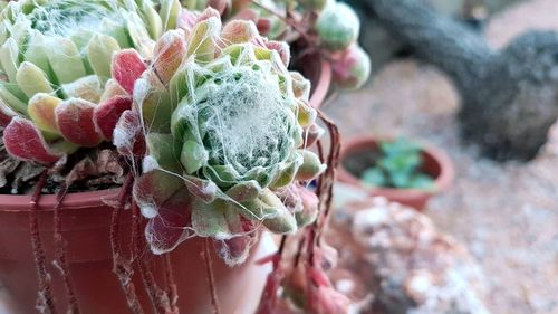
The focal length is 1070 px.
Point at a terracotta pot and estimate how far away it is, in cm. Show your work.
Position in the image: (400, 196)
Edges: (340, 162), (451, 182)
Span in pixels = sqrt((451 - 340)^2 + (182 - 162)^2) = 113 px
Physical span ≈ 12.4 cm
Distance from the camera = focal length * physical span / span in pixels = 1070 * 12.4 / 113 = 117.4 cm
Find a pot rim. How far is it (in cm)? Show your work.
Position in the image: (424, 149)
Edges: (339, 158), (454, 173)
Span in pixels = sqrt((454 - 339)^2 + (173 - 158)^2) = 116 px
Physical span ≈ 12.9 cm
Distance from the camera = focal length * physical span / span in pixels = 1070 * 12.9 / 116 = 119.0 cm
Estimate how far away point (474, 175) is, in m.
1.29
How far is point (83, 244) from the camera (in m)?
0.56
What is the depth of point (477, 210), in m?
1.22
